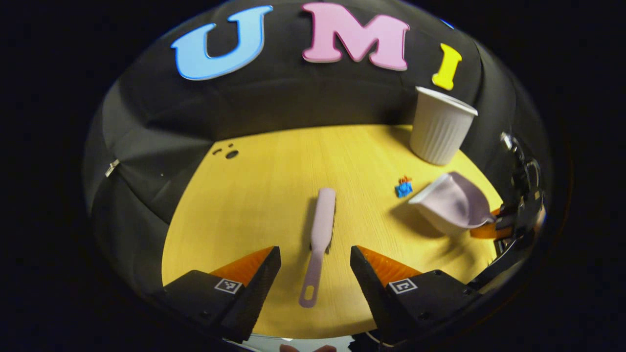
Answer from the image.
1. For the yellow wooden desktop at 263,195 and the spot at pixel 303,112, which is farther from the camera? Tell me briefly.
The spot at pixel 303,112.
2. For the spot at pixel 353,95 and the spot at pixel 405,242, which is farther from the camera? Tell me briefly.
The spot at pixel 353,95.
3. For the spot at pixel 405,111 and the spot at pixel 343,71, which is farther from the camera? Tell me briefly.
The spot at pixel 405,111.
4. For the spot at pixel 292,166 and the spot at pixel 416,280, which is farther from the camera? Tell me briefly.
The spot at pixel 292,166.
